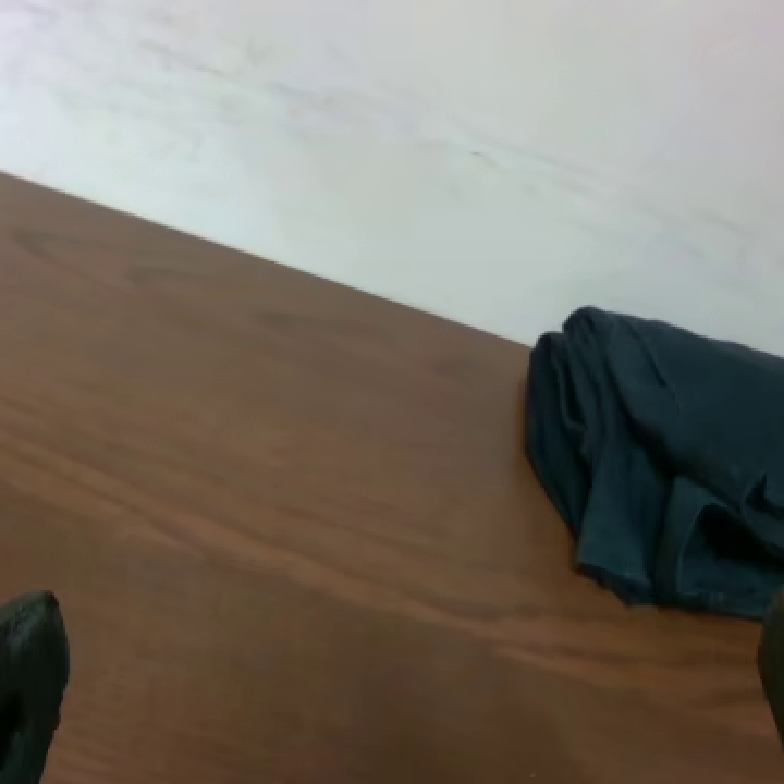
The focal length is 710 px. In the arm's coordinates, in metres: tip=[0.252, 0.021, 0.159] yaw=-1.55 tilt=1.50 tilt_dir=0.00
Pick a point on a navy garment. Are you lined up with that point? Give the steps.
Navy garment: pixel (741, 471)
Going straight down, the gripper lands: below the picture
Error right in the picture ≈ 0.203 m
Error up in the picture ≈ 0.239 m
Picture right, in the arm's axes = (cos(yaw), sin(yaw)) = (cos(-1.55), sin(-1.55)) = (0.021, -1.000)
Picture up, in the arm's axes = (-sin(yaw), cos(yaw)) = (1.000, 0.021)
Move = error right * picture right + error up * picture up = 0.203 * (0.021, -1.000) + 0.239 * (1.000, 0.021) = (0.243, -0.198) m
New position = tip + move = (0.252, 0.021) + (0.243, -0.198) = (0.495, -0.177) m
Length of the move = sqrt(0.243^2 + (-0.198)^2) = 0.313 m
Lined up (within 0.02 m)? 0.313 >= 0.02, so no
